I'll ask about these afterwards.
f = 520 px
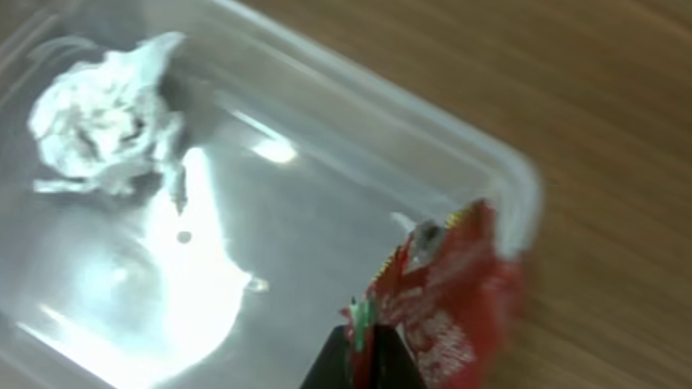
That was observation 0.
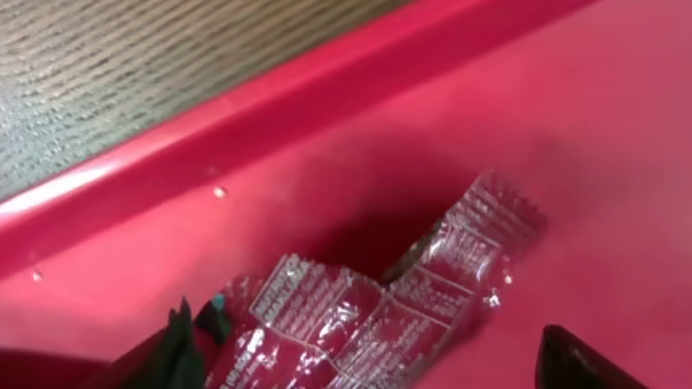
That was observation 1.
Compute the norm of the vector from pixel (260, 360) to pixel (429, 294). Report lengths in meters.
about 0.038m

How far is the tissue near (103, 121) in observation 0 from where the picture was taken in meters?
about 0.303m

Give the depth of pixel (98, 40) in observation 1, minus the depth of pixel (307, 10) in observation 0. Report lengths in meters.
-0.243m

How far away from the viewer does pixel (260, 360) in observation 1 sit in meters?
about 0.111m

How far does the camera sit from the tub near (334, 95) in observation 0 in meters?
about 0.242m

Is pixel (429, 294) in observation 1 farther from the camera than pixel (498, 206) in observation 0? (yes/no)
no

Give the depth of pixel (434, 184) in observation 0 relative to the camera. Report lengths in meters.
about 0.278m

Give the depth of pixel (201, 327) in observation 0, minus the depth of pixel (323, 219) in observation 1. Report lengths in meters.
0.172m

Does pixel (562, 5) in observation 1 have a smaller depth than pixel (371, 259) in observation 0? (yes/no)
yes

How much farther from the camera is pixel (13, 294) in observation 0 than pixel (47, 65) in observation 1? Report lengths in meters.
0.180m

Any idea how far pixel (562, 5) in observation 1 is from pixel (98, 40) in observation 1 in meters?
about 0.095m

